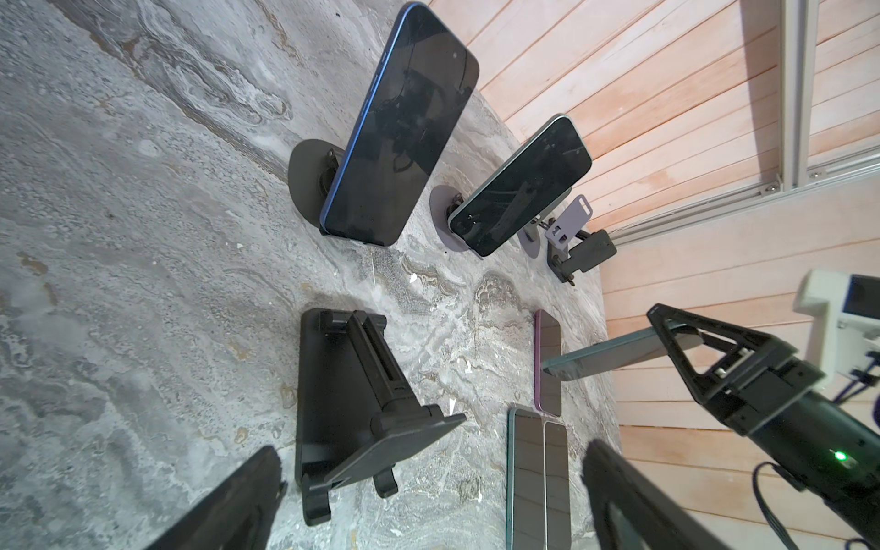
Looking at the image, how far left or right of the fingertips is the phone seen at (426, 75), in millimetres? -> Left 4 mm.
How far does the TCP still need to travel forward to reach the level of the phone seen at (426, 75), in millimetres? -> 165 mm.
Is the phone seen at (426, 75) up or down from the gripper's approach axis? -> Up.
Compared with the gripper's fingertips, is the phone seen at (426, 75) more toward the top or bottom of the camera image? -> Top.
